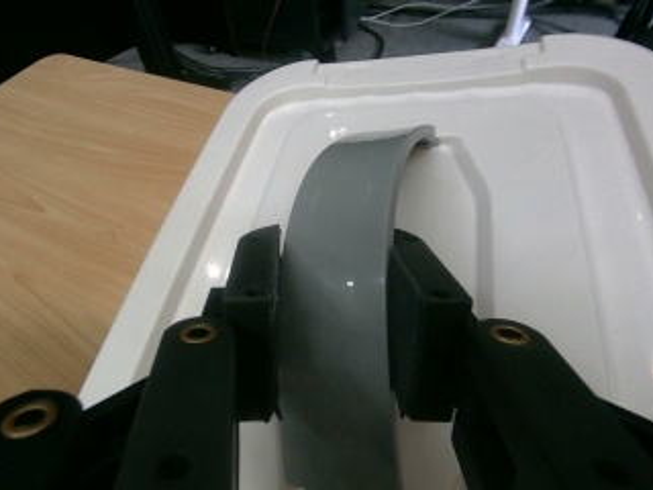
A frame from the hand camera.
Operator: Of point (86,150) and point (435,411), which has the smaller depth?
Robot: point (435,411)
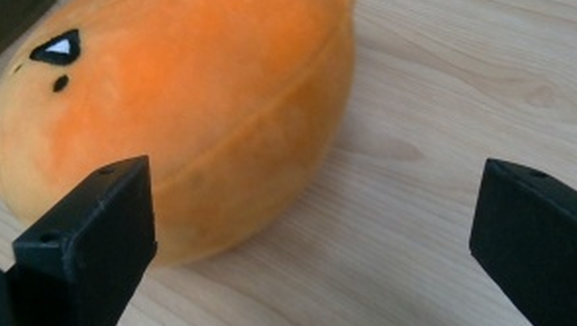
Operator: Of point (177,59) and point (377,8), which has the smaller depth?
Robot: point (177,59)
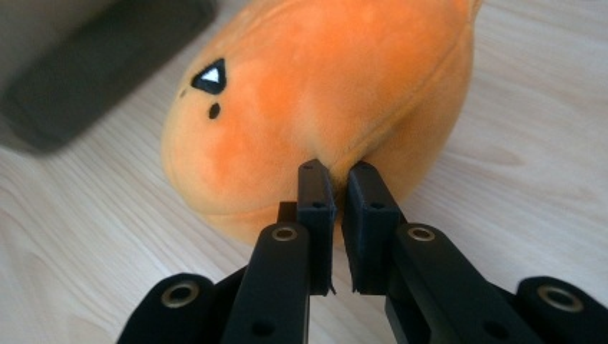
Operator: Of point (600,198) and the orange plush at (323,92), which has the smaller depth?
Robot: the orange plush at (323,92)
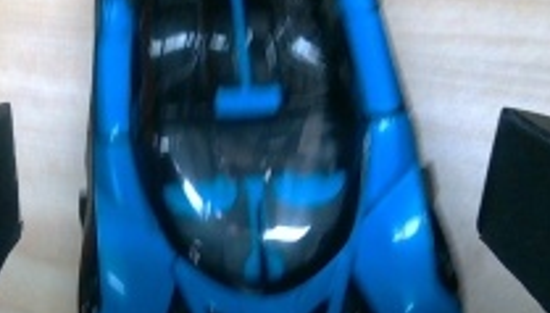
Operator: Of point (93,290) and point (456,164), which has the smaller depth?
Robot: point (93,290)
